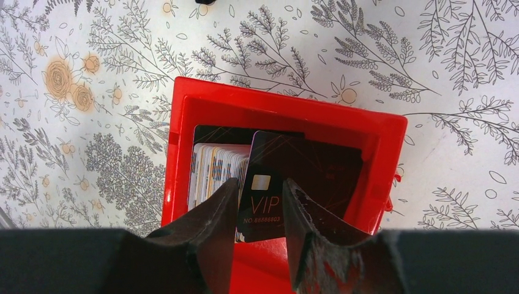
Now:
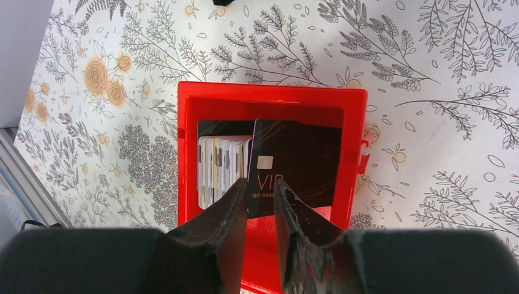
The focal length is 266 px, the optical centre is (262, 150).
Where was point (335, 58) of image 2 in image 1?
[329, 65]
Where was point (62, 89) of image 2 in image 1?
[18, 91]
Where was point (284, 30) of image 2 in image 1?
[274, 34]
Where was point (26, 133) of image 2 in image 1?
out of view
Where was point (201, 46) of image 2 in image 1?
[181, 48]
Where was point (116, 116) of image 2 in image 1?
[83, 123]
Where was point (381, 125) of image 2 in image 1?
hidden
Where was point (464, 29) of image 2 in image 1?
[466, 39]
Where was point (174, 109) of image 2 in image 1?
[150, 117]
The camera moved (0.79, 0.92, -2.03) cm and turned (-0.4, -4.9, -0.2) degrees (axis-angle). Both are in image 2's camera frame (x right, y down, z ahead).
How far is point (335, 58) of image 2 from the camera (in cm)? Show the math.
In image 1: (329, 65)
Lens distortion: small
Corrected for the turn = (329, 65) rotated by (0.4, 4.9, 0.2) degrees = (354, 61)
Parallax in x = 354 - 335 = 19 px
Pixels from centre = 354 - 262 = 92 px
Depth = (focal length × move right - pixels from centre × move ahead) / parallax = (266 × 0.79 - 92 × (-2.03)) / 19 = (210.14 - (-186.76)) / 19 = 396.9 / 19 = 20.9 cm
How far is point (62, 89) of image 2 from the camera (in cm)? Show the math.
In image 1: (18, 91)
Lens distortion: small
Corrected for the turn = (18, 91) rotated by (0.4, 4.9, 0.2) degrees = (57, 92)
Parallax in x = 57 - 62 = -5 px, too small to triangulate
Depth by eye ≈ 36.2 cm
